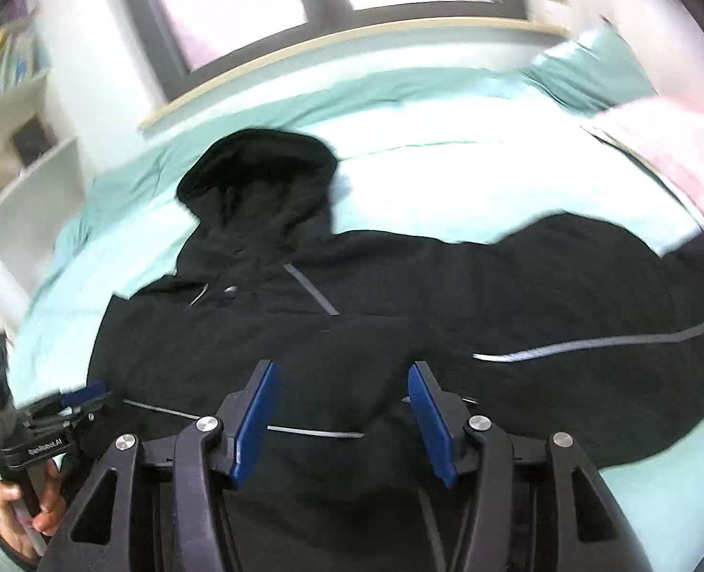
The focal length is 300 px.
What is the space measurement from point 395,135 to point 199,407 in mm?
515

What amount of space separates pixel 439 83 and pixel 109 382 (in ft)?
2.790

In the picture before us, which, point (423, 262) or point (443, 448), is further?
point (423, 262)

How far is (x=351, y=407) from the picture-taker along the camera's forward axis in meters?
0.206

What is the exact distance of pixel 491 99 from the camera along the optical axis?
50.8 centimetres

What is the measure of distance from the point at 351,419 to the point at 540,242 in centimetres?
21.4

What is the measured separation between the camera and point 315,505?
6.24 inches

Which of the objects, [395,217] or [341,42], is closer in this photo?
[395,217]

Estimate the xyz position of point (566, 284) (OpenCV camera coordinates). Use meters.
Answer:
(0.170, -0.003, 0.190)

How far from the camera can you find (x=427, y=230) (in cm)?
32.4

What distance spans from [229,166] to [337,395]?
39.2 cm

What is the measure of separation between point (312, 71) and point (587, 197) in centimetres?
70.0

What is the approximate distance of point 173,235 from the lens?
1.531 feet

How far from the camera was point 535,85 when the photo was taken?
1.604 ft

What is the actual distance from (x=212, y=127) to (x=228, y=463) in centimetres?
87.8

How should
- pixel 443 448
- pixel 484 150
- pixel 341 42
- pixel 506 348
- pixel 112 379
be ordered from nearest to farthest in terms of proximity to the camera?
1. pixel 443 448
2. pixel 506 348
3. pixel 112 379
4. pixel 484 150
5. pixel 341 42

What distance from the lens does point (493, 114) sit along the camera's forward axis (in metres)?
0.473

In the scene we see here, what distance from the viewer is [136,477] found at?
4.8 cm

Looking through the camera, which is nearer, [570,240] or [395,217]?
[570,240]

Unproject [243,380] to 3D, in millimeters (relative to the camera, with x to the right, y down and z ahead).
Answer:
(-97, 84, 243)

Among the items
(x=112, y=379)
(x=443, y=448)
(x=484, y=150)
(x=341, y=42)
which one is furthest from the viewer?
(x=341, y=42)

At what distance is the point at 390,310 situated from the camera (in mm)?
254

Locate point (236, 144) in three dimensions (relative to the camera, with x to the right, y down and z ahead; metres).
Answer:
(-0.174, -0.218, 0.394)
